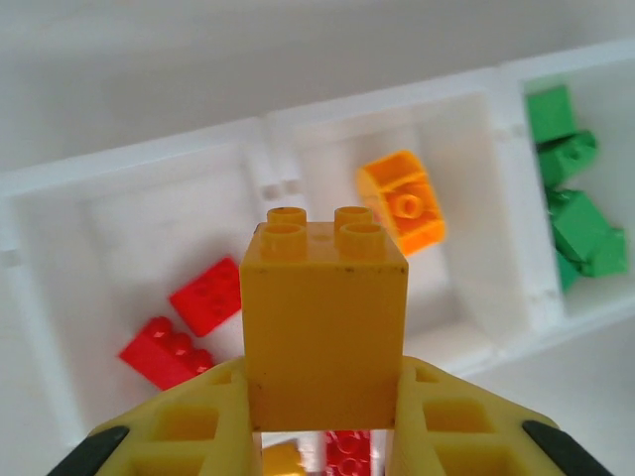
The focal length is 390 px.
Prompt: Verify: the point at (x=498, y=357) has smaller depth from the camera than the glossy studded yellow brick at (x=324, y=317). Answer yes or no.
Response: no

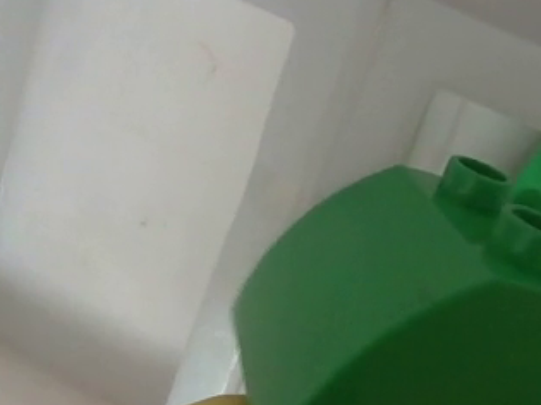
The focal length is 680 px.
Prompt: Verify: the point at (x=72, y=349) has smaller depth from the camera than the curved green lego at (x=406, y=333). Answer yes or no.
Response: no

